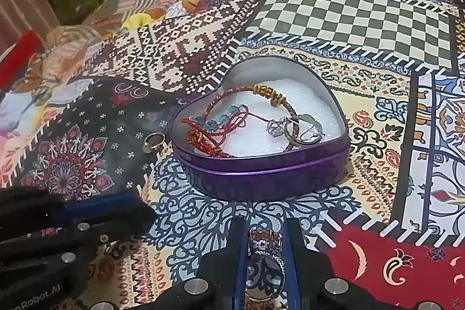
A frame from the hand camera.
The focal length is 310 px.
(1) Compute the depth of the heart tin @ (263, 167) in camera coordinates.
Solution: The depth of the heart tin @ (263, 167) is 15.2cm.
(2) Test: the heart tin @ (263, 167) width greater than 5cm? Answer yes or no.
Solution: Yes
